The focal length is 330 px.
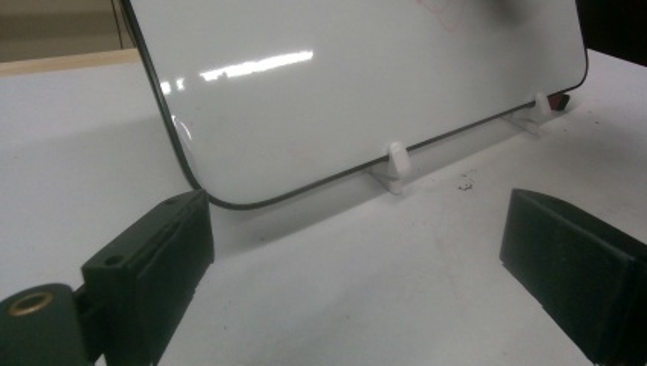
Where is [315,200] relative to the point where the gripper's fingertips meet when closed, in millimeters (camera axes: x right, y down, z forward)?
(-15, 4, 104)

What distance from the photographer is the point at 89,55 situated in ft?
1.259

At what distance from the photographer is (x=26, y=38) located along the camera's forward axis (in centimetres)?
101.2

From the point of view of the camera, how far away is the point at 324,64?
0.637ft

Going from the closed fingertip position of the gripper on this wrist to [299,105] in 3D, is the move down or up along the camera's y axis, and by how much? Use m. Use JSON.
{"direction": "up", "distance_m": 0.051}

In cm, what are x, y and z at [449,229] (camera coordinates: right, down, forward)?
(7.9, 2.9, 20.9)

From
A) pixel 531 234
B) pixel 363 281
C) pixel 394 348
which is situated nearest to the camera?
pixel 531 234

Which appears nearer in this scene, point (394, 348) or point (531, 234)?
point (531, 234)

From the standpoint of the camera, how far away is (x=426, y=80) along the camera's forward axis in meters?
0.230

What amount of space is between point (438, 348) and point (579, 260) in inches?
4.11

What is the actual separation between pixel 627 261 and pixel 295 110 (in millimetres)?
154

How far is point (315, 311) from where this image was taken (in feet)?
0.534

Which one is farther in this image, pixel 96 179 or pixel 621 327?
pixel 96 179

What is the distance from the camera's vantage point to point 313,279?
0.176 metres

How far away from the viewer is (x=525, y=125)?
0.302m

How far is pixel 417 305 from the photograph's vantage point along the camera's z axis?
17.0cm

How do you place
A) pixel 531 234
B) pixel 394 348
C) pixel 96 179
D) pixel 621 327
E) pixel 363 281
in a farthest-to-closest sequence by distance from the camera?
pixel 96 179 → pixel 363 281 → pixel 394 348 → pixel 531 234 → pixel 621 327

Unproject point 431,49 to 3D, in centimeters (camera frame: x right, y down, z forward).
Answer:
(7.6, -9.4, 23.2)

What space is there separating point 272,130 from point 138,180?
0.348 feet

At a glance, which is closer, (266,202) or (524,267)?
(524,267)

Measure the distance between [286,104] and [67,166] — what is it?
160 mm

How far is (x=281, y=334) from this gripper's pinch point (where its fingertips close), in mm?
80

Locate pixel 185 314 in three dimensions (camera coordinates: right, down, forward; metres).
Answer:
(-0.066, 0.063, 0.157)

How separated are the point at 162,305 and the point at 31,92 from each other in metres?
0.322

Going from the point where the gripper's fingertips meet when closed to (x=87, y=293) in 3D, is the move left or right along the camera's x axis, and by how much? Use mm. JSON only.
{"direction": "left", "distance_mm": 52}

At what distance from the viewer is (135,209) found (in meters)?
0.200

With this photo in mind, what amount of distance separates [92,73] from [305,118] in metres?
0.252
